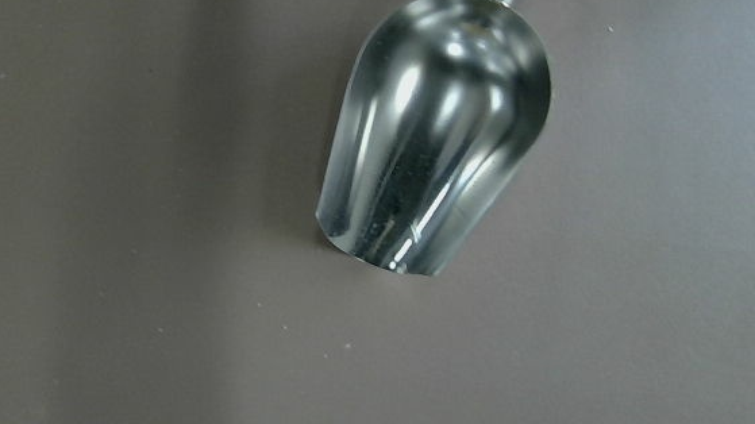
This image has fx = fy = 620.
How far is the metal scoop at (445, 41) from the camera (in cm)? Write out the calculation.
Physical span ≈ 8.4 cm
Edge pixels: (383, 22), (548, 73)
Apparent span = √((548 - 383)² + (73 - 22)²) = 173 px
Depth = focal length · physical span / apparent span = 620 · 8.4 / 173 = 30.1 cm
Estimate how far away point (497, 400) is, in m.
0.342
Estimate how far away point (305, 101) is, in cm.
33.8
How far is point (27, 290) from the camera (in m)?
0.331
